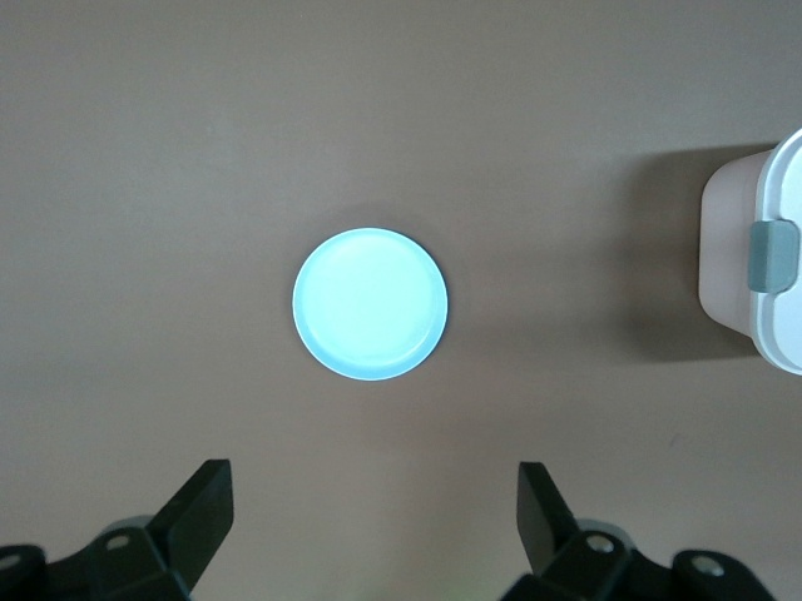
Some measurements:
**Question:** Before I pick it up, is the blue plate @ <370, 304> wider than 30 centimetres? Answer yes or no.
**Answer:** no

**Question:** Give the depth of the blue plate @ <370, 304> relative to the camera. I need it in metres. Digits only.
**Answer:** 0.598

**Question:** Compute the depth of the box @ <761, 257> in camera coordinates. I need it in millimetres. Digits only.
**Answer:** 438

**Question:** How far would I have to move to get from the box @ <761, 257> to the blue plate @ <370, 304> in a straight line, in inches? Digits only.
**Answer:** 15.8

